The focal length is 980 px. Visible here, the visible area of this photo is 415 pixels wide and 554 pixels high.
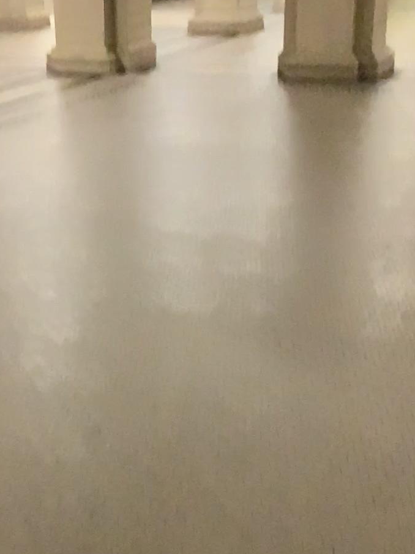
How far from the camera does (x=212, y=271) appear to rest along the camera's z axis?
182 inches

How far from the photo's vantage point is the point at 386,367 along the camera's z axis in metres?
3.55

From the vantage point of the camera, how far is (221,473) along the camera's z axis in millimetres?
2802

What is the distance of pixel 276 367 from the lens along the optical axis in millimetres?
3552

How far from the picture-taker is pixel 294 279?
449cm

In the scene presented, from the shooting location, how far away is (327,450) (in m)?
2.94

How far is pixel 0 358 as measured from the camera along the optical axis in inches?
143

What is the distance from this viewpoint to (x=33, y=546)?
2.44m

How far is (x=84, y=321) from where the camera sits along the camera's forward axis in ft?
13.1
